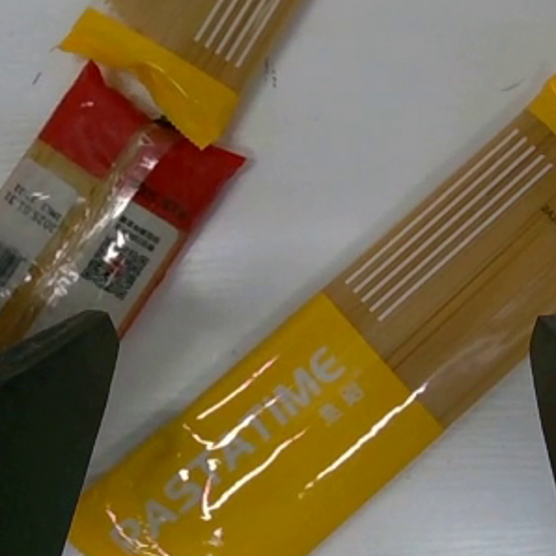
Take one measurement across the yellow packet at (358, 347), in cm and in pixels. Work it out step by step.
True size ~ 8.3 cm
Edge pixels: (314, 298), (435, 435)
Apparent size = sqrt((435 - 314)**2 + (435 - 298)**2) = 183 px
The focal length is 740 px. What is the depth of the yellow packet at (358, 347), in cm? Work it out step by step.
Distance from the camera = focal length * true size / apparent size = 740 * 8.3 / 183 = 33.6 cm
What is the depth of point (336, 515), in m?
0.330
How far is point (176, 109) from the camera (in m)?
0.343
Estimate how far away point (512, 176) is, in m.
0.337
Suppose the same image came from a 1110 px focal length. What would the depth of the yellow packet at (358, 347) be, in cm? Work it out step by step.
Distance from the camera = focal length * true size / apparent size = 1110 * 8.3 / 183 = 50.3 cm
